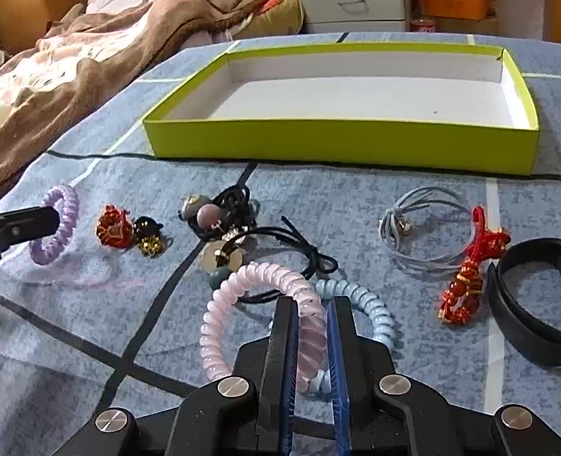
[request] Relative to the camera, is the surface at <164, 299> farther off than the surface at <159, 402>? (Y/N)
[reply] Y
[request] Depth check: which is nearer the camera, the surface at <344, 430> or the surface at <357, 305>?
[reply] the surface at <344, 430>
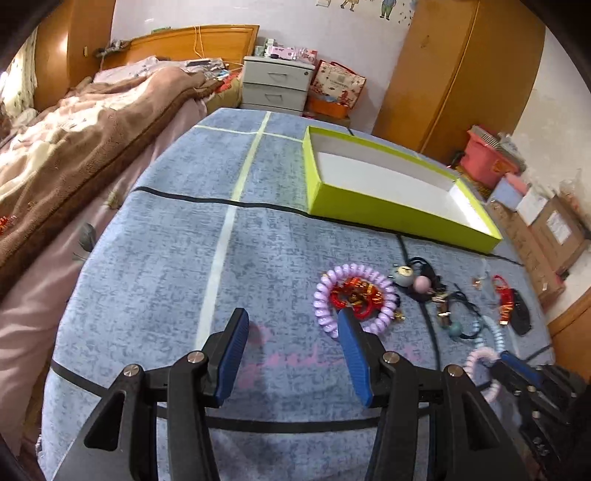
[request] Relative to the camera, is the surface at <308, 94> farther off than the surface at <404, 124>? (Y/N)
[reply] Y
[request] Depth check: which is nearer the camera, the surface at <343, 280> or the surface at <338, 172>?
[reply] the surface at <343, 280>
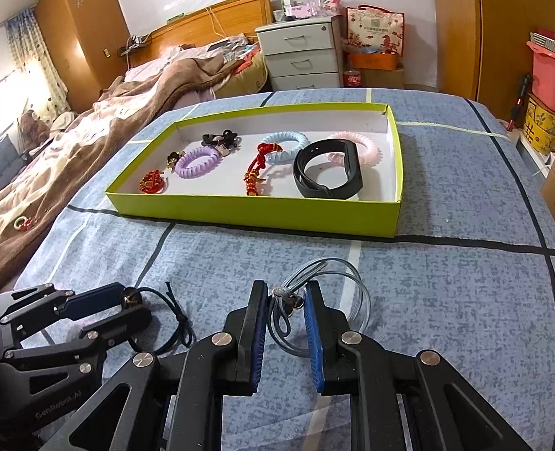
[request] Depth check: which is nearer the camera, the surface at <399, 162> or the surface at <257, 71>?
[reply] the surface at <399, 162>
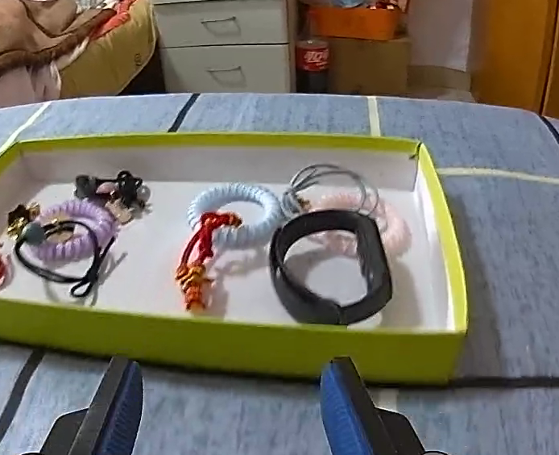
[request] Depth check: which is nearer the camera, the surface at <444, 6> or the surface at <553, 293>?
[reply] the surface at <553, 293>
